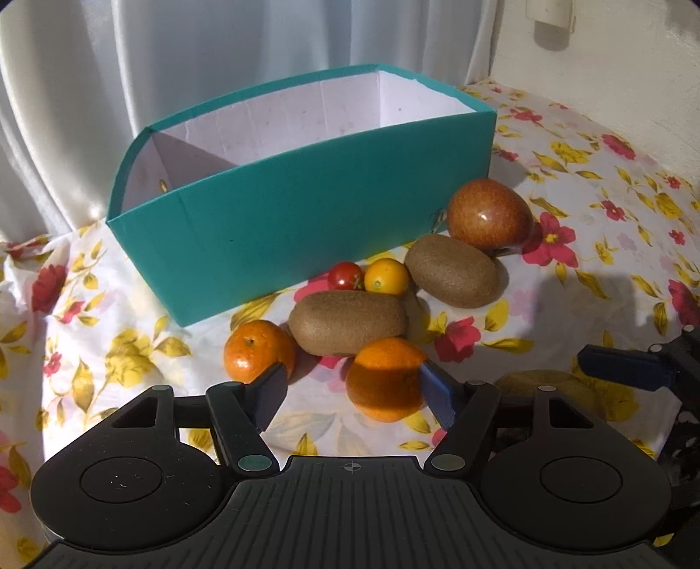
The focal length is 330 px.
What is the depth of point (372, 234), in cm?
24.5
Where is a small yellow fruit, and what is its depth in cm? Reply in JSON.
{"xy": [387, 275], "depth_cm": 21.7}
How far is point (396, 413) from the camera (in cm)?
16.0
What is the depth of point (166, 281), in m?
0.197
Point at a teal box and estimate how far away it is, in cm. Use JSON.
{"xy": [244, 194], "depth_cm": 17.8}
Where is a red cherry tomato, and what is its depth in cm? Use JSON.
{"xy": [346, 275], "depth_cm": 22.5}
